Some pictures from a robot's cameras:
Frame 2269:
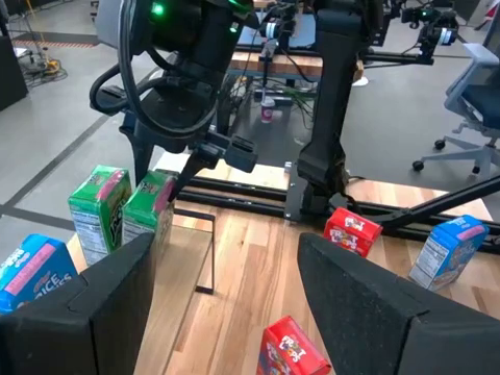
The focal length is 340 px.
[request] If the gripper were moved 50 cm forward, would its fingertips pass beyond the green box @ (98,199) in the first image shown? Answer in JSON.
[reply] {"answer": true}
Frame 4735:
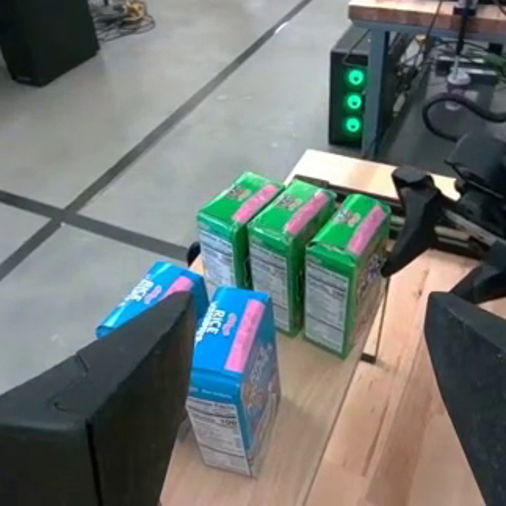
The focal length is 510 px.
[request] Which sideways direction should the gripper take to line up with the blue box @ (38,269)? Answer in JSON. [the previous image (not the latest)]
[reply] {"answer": "left"}
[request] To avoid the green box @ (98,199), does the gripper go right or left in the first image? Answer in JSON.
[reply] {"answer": "right"}
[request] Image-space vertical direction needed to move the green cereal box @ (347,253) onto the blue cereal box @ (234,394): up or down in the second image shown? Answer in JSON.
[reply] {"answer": "down"}
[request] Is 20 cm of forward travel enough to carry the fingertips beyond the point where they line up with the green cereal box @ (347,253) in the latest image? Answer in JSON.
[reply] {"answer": false}
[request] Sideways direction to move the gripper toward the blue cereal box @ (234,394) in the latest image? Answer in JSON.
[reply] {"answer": "left"}
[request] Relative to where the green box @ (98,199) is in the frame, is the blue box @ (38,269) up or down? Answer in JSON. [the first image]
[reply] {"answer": "down"}
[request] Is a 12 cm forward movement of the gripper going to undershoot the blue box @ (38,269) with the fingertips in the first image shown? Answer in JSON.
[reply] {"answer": true}
